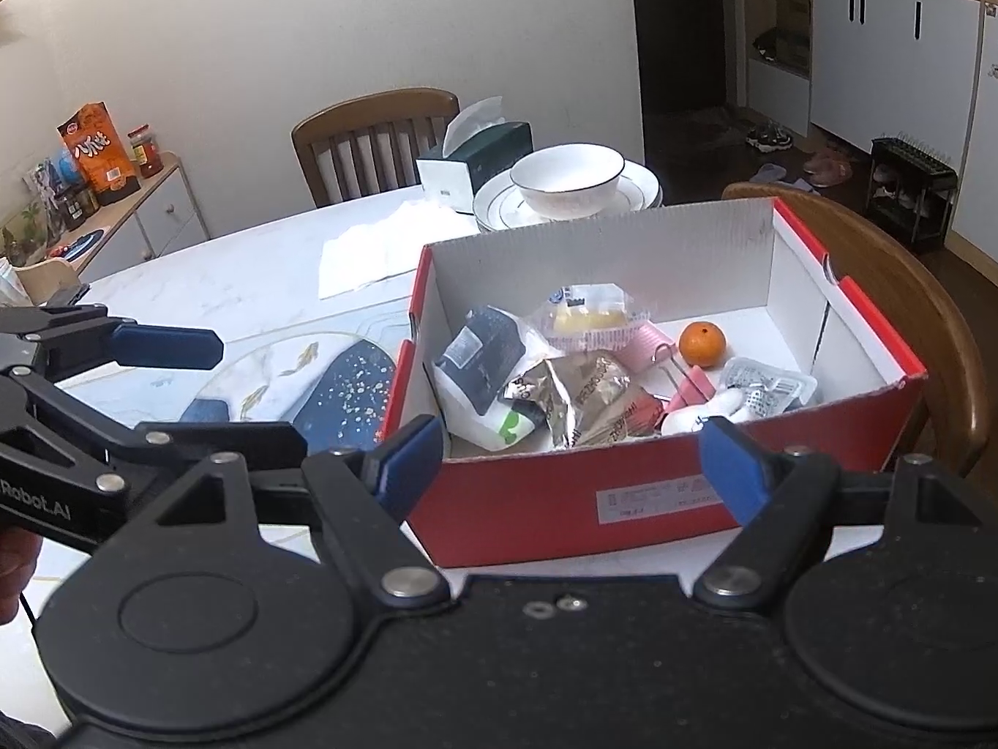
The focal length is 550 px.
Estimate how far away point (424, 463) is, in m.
0.116
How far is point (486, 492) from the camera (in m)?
0.249
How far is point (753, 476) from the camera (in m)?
0.095
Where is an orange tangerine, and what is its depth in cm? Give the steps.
Pixel: (702, 345)
Edge pixels: (677, 345), (727, 345)
Size in the image = 727 - 677 = 50 px
Actual size ≈ 3.9 cm
Depth = focal length × actual size / size in the image = 550 × 3.9 / 50 = 42.9 cm
